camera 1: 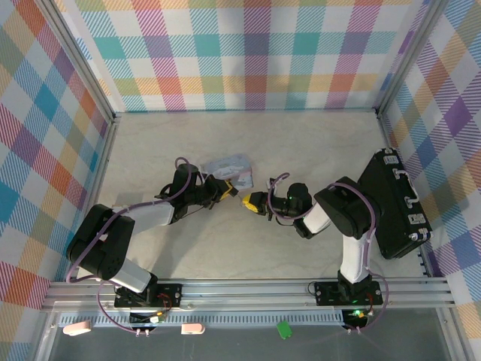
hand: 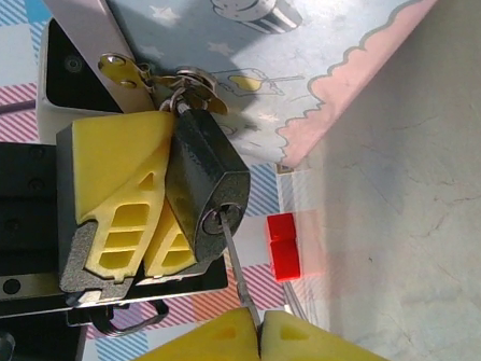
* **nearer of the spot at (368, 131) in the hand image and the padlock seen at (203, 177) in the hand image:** the padlock seen at (203, 177) in the hand image
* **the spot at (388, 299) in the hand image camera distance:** 238 mm
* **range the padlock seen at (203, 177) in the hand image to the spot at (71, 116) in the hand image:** 113 mm
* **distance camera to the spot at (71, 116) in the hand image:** 191 mm
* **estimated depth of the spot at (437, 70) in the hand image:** 153 mm
